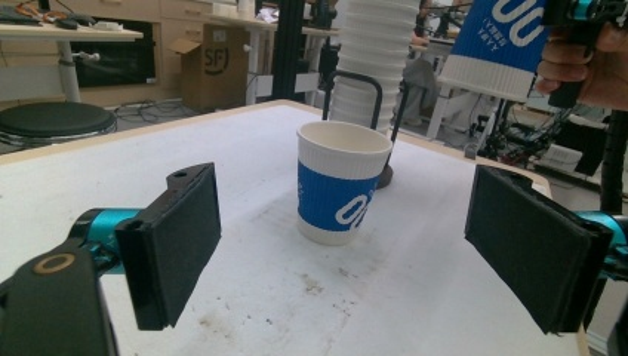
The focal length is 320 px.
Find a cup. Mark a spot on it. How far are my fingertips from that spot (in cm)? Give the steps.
Where the fingertips would meet: pixel (341, 199), depth ≈ 11.4 cm
Cup: pixel (328, 193), depth ≈ 25.3 cm
Forward = object depth - fingertip depth = 25.3 - 11.4 = 13.9 cm
Right of the fingertips ≈ 0.1 cm
Down from the fingertips ≈ 0.5 cm
Total distance = √(forward² + right² + down²) = √(13.9² + 0.1² + 0.5²) = 13.9 cm
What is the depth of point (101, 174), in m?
0.335
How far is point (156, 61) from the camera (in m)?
2.548
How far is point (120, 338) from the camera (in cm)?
18.0
